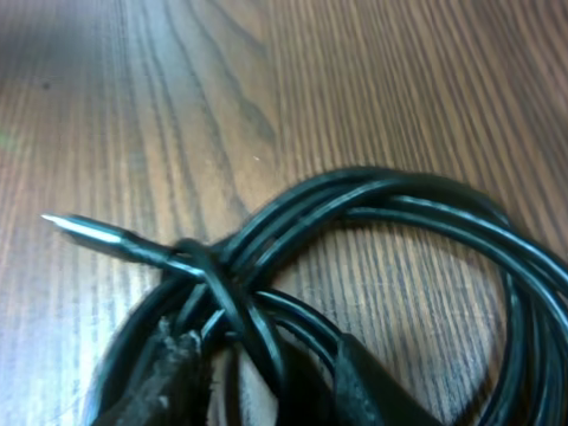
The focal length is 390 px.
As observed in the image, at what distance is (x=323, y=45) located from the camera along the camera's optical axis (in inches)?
6.20

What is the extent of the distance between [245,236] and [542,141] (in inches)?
3.85

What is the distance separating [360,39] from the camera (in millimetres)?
154

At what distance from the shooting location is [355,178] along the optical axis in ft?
0.404

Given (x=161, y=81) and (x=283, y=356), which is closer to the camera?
(x=283, y=356)

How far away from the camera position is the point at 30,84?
7.83 inches

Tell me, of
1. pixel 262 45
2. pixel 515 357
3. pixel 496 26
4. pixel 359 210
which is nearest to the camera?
pixel 515 357

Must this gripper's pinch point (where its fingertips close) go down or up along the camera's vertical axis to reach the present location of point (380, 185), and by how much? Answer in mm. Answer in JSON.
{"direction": "up", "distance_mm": 43}

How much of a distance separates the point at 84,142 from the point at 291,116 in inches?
3.81

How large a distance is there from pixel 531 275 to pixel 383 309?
39 mm

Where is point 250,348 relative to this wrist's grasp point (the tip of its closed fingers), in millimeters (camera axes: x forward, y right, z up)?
(9, -7, -2)

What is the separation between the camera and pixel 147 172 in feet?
0.512

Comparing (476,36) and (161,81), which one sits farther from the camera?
(161,81)

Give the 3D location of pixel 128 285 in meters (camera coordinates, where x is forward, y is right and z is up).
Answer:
(0.138, -0.056, -0.026)

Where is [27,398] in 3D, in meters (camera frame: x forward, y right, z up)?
(0.132, -0.089, -0.065)

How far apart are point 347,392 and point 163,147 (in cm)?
11.8

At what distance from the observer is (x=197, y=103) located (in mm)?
163

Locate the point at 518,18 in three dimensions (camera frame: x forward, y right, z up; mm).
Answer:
(139, 85, 71)

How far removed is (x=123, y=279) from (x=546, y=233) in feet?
0.453

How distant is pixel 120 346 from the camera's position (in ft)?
0.404

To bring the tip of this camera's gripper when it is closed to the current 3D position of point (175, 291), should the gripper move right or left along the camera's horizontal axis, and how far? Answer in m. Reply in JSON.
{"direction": "left", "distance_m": 0.033}

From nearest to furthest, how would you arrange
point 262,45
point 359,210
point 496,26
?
1. point 359,210
2. point 496,26
3. point 262,45

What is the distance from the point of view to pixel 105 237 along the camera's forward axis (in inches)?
5.83

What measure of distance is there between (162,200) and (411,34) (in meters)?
0.116

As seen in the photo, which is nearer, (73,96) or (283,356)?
(283,356)

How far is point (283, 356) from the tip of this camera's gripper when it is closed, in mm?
10

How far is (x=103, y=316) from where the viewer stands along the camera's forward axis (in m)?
0.136
